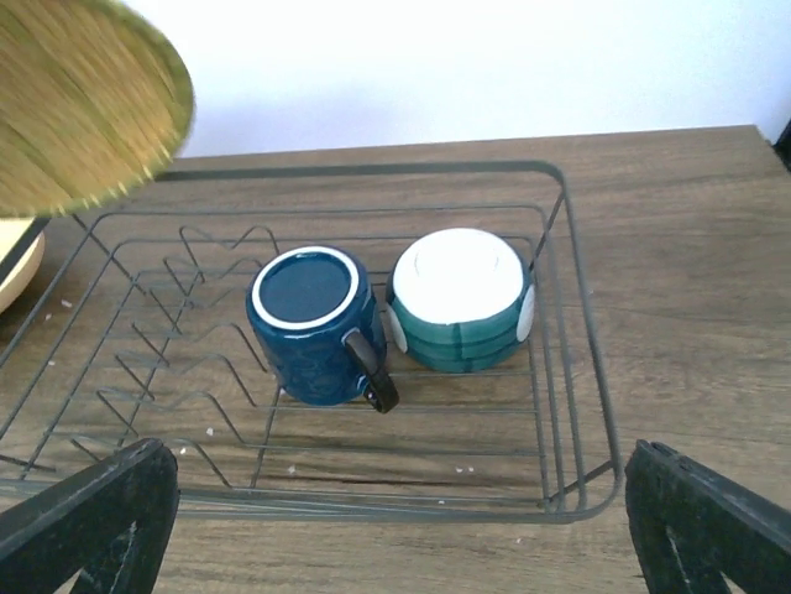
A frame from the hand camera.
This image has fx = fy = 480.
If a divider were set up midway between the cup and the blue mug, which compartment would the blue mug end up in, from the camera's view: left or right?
left

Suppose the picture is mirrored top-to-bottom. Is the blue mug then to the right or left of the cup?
left

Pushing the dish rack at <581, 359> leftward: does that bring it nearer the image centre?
yes

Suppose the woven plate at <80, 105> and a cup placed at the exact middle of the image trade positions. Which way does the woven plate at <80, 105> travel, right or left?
right

